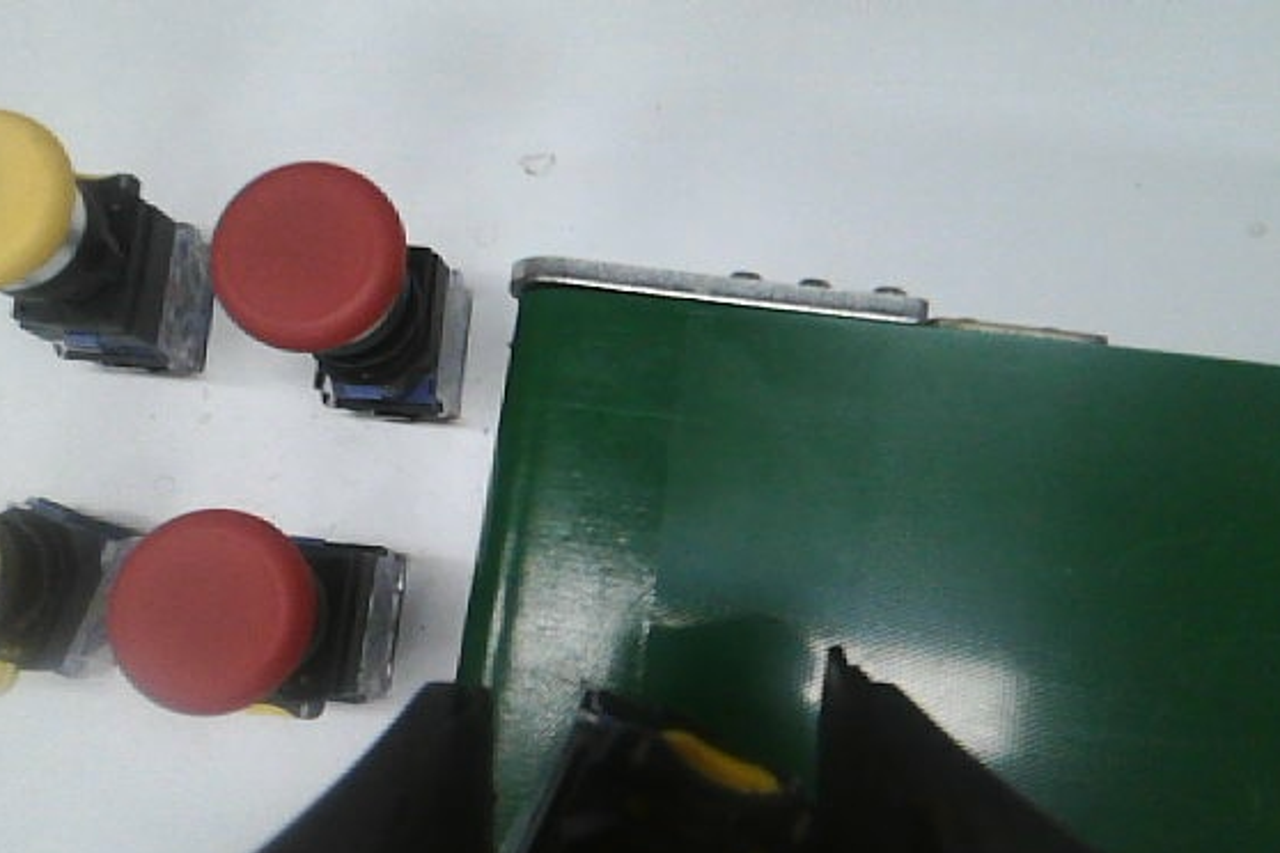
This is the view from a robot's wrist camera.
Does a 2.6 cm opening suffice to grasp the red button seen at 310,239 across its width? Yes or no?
no
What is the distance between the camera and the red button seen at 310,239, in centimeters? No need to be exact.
about 22 cm
